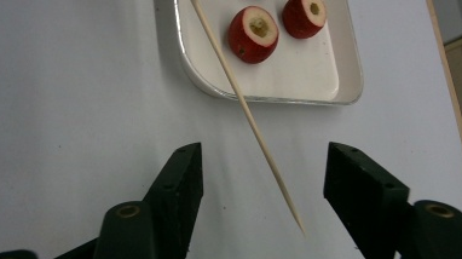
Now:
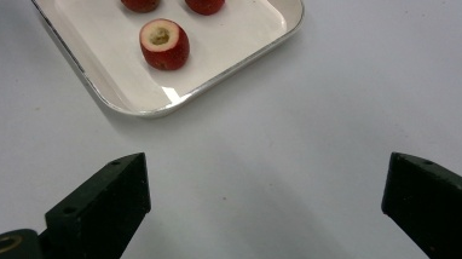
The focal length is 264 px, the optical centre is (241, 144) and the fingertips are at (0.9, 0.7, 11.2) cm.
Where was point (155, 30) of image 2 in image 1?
[257, 18]
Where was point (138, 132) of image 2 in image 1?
[183, 94]
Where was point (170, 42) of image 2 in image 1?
[265, 40]
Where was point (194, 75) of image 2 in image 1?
[256, 80]
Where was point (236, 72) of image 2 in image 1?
[285, 103]
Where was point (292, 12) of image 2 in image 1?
[348, 88]
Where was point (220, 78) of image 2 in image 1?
[276, 101]
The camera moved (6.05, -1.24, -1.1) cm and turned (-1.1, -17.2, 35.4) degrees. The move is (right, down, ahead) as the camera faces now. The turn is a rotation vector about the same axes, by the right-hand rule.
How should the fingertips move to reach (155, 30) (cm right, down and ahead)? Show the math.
Match in image 1: (257, 18)
Lens distortion: small
Without the rotation = (257, 18) rotated by (1.1, 17.2, -35.4) degrees = (253, 0)
Parallax in x = 253 - 155 = 98 px
Pixels from centre = 253 - 241 = 12 px
Depth = (focal length × move right - pixels from centre × move ahead) / parallax = (264 × 6.05 - 12 × (-1.1)) / 98 = (1597.2 - (-13.2)) / 98 = 1610.4 / 98 = 16.4 cm
Right of the camera = (x - centre x) × depth / focal length = (155 - 241) × 16.4 / 264 = -5.3 cm
Down from the camera = (y - centre y) × depth / focal length = (30 - 144) × 16.4 / 264 = -7.1 cm
Offset = (right, down, depth) - fingertips = (-5.3, -7.1, 16.4) - (0.9, 0.7, 11.2) = (-6.2, -7.8, 5.2) cm
If I closed now, would that point be between the fingertips? no
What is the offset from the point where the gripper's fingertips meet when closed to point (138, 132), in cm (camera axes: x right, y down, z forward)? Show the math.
Match in image 1: (183, 94)
Lens distortion: small
Without the rotation = (183, 94) rotated by (1.1, 17.2, -35.4) degrees = (239, 109)
Parallax in x = 239 - 138 = 101 px
Pixels from centre = 239 - 241 = -2 px
Depth = (focal length × move right - pixels from centre × move ahead) / parallax = (264 × 6.05 - (-2) × (-1.1)) / 101 = (1597.2 - 2.2) / 101 = 1595 / 101 = 15.8 cm
Right of the camera = (x - centre x) × depth / focal length = (138 - 241) × 15.8 / 264 = -6.2 cm
Down from the camera = (y - centre y) × depth / focal length = (132 - 144) × 15.8 / 264 = -0.7 cm
Offset = (right, down, depth) - fingertips = (-6.2, -0.7, 15.8) - (0.9, 0.7, 11.2) = (-7.1, -1.4, 4.6) cm
If I closed now, would that point be between the fingertips? no
